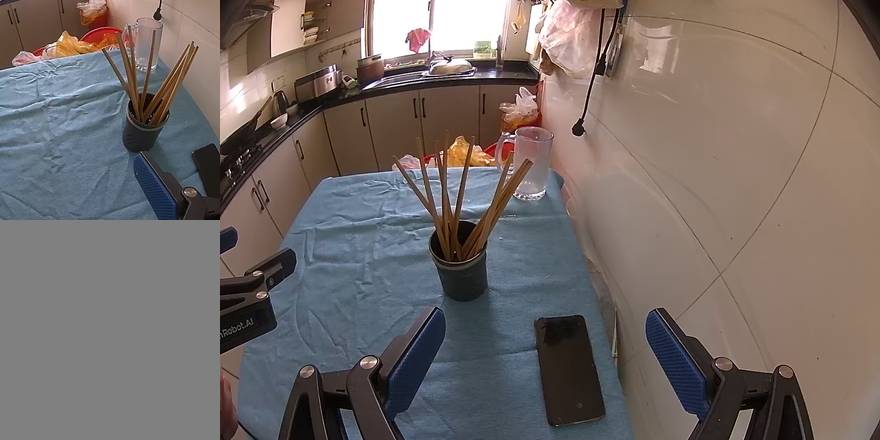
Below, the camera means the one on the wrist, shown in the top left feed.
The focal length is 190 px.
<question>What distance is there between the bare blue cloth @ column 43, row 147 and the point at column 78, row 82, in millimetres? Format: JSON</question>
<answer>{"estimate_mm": 222}</answer>
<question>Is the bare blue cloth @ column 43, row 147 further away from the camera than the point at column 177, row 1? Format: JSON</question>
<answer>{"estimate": false}</answer>
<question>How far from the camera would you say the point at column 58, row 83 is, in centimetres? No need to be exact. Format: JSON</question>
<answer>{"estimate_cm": 52}</answer>
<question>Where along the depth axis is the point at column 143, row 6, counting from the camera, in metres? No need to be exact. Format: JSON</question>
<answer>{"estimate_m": 0.80}</answer>
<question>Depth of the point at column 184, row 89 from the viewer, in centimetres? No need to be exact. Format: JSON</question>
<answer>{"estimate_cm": 53}</answer>
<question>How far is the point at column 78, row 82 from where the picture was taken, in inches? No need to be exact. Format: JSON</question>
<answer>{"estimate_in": 21}</answer>
